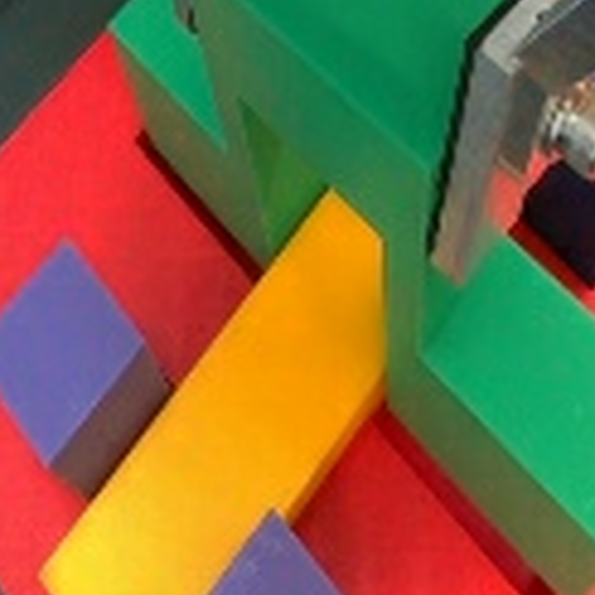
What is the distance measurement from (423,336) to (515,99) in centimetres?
6.6

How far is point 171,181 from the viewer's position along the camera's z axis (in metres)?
0.28

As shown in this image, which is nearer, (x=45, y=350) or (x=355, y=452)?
(x=45, y=350)

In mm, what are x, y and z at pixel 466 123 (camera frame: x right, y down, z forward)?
(26, -20, 116)

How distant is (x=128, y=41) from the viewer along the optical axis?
215 millimetres

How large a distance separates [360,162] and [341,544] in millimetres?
101

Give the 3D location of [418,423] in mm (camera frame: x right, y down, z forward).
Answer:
(33, 25, 206)

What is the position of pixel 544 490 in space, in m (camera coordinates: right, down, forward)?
(0.052, 0.031, 0.163)

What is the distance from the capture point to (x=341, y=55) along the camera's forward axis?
5.22 inches

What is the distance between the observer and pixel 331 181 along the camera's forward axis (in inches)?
6.12

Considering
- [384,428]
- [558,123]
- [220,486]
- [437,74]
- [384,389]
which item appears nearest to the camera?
[558,123]

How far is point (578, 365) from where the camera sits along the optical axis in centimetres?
17.0

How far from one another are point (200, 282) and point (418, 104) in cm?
12.0

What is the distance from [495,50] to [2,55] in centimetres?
27.5

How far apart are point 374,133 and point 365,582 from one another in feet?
0.37

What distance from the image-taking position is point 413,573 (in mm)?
211

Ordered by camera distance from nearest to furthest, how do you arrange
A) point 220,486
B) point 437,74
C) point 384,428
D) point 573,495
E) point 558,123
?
1. point 558,123
2. point 437,74
3. point 573,495
4. point 220,486
5. point 384,428

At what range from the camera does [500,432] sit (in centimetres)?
16.7

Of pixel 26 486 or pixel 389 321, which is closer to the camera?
pixel 389 321

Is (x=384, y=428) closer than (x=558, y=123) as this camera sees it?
No

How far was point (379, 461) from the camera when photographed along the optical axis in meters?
0.22

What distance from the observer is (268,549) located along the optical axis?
0.523ft

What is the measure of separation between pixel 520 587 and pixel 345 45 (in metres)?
0.17
